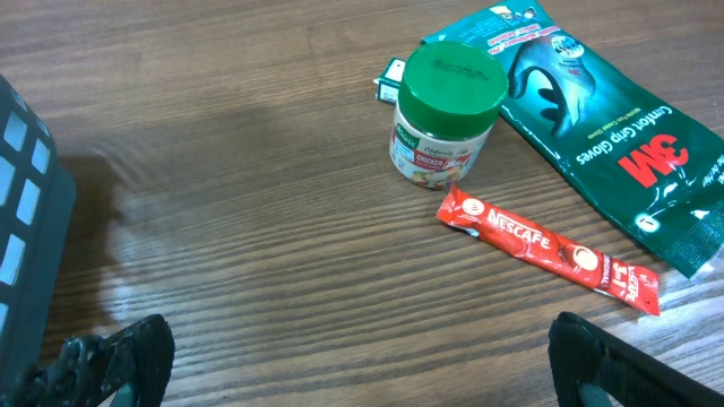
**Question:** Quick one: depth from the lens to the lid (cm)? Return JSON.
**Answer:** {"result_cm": 22.3}

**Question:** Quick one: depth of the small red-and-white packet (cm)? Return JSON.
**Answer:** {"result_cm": 25.3}

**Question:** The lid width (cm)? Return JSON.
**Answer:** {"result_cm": 6.1}

